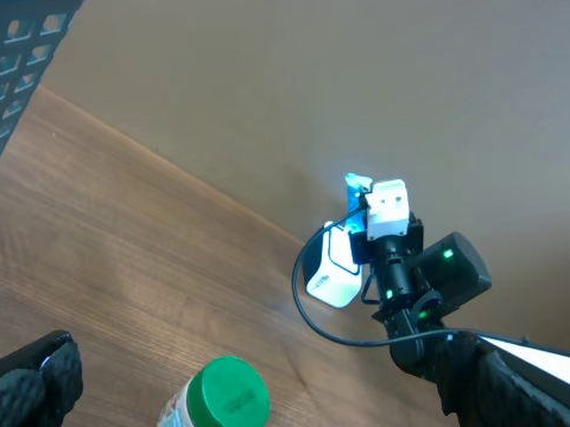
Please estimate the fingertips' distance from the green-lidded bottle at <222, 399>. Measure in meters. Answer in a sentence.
The separation between the fingertips and the green-lidded bottle at <222, 399> measures 0.136 m.
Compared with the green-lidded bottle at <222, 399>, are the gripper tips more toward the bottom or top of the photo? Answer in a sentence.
The gripper tips are nearer the top of the photo than the green-lidded bottle at <222, 399>.
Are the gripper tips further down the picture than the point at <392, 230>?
Yes.
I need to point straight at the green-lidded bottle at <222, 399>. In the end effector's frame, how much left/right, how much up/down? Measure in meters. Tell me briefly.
You'd move 0.022 m to the left and 0.112 m down.
